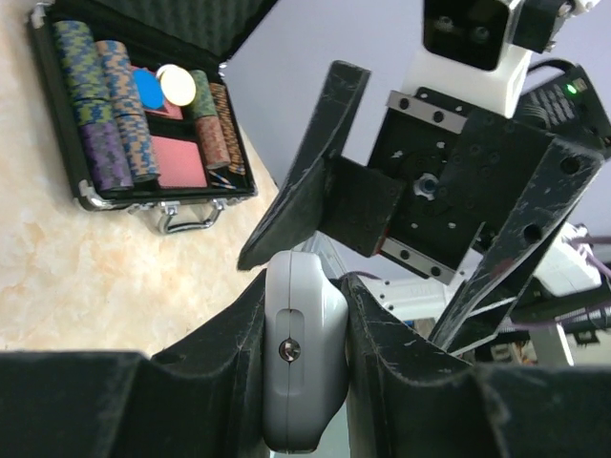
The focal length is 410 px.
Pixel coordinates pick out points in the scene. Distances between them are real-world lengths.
**How far is the point at (142, 271) to the point at (24, 182)?**
about 0.146 meters

**Is the point at (24, 182) or the point at (423, 173) the nearer one?**
the point at (423, 173)

**Is the point at (70, 298) more remote from the camera than the point at (294, 82)?**
no

**How far back from the lens is the point at (65, 22)?**
about 0.406 meters

**Guess how far the point at (93, 315) is from the lens.**
about 0.395 meters

**So how far is the point at (65, 22) from the point at (93, 315)?**
about 0.290 meters

**How far is the point at (70, 298) away from the point at (294, 82)?**
about 0.519 meters

